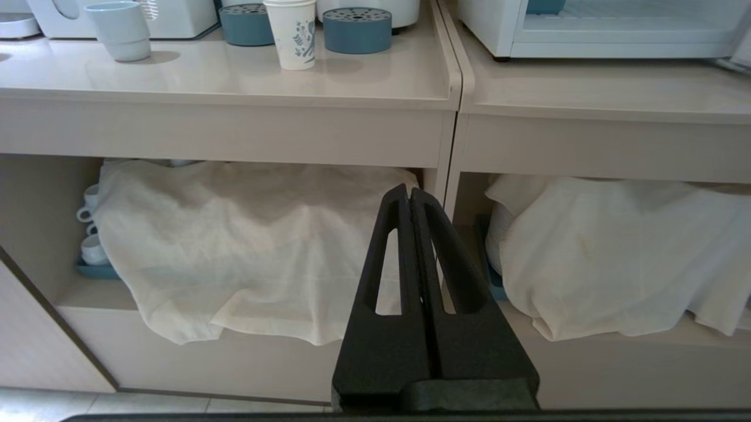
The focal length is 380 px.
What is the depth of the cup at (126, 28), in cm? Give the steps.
True span ≈ 7.5 cm
Endpoints: (97, 38), (146, 22)
Span in the image = √((146 − 97)² + (38 − 22)²) = 52 px
Distance = focal length × true span / span in the image = 380 × 7.5 / 52 = 54.8 cm
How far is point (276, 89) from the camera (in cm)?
50.8
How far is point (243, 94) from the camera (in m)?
0.49
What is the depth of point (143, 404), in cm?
102.8
